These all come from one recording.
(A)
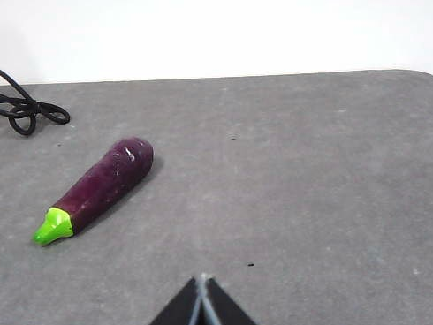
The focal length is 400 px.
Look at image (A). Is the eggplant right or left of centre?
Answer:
left
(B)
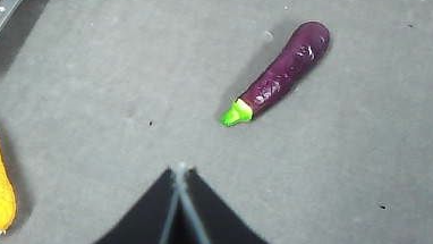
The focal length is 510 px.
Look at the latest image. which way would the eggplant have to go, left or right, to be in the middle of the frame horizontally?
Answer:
left
